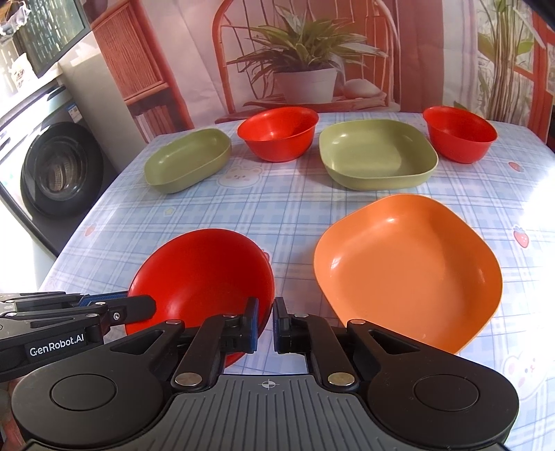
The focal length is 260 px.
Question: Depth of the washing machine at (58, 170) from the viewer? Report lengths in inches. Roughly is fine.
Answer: 40 inches

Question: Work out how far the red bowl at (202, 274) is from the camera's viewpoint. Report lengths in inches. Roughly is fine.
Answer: 8 inches

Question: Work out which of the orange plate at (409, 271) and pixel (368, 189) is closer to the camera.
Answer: The orange plate at (409, 271)

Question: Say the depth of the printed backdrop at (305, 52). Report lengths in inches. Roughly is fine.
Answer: 18 inches

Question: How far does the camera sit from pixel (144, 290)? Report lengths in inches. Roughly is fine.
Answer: 7 inches

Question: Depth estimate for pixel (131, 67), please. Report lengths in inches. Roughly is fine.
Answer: 20 inches

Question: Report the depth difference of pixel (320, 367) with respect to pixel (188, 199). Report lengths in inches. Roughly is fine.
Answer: -12 inches

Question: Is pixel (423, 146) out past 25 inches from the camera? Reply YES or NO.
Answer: NO

